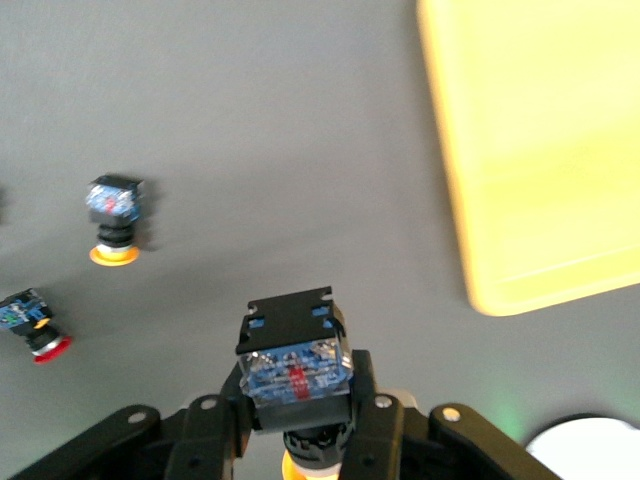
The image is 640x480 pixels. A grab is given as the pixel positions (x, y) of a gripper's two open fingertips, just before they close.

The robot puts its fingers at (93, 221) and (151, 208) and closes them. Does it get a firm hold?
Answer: Yes

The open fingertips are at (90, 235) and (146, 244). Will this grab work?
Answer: Yes

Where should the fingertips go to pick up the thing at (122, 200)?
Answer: [[90, 242], [146, 185]]

